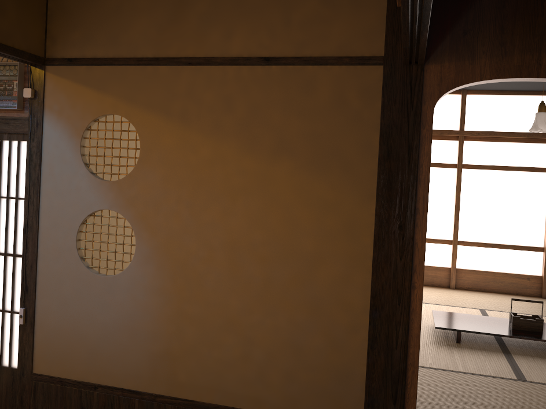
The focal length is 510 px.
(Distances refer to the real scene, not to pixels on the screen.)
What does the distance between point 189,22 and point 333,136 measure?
1.11 meters

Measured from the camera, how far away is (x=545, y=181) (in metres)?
10.3

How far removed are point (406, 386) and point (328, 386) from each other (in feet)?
1.40

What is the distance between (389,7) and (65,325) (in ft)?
9.05

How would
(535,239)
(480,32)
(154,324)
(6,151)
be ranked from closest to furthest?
1. (480,32)
2. (154,324)
3. (6,151)
4. (535,239)

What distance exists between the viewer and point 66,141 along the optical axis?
10.8ft

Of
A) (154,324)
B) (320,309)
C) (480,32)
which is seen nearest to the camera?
(480,32)

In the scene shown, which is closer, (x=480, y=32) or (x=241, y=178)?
(x=480, y=32)

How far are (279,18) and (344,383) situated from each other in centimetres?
209

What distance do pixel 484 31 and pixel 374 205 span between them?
41.9 inches

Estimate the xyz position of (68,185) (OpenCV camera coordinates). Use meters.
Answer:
(-1.31, -0.12, 3.29)

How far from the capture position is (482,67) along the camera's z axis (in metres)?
2.63

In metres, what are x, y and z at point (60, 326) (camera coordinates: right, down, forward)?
(-1.37, 0.78, 3.35)

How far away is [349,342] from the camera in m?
2.87

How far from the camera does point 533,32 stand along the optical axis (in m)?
2.56

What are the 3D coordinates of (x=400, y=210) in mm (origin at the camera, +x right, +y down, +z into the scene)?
(689, 31, 2759)

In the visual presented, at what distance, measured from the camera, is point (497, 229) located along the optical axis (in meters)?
10.5

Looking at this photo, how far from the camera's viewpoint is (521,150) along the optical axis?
34.2 feet

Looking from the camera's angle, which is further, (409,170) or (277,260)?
(277,260)

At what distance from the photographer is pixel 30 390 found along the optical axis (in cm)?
342

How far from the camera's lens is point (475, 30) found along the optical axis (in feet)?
8.62

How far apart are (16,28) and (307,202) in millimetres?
2020

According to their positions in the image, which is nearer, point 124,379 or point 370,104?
point 370,104
